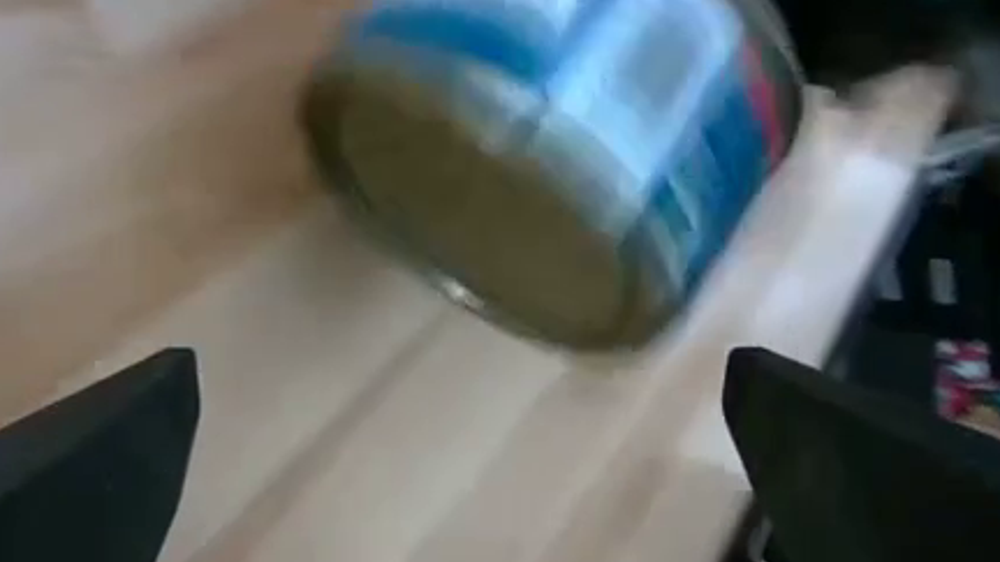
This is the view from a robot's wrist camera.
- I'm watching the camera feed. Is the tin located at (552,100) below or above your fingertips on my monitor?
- above
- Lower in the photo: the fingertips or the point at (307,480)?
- the point at (307,480)
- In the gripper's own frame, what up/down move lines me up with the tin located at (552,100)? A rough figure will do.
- 4 centimetres up
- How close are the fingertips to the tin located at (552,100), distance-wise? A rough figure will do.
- 4 centimetres
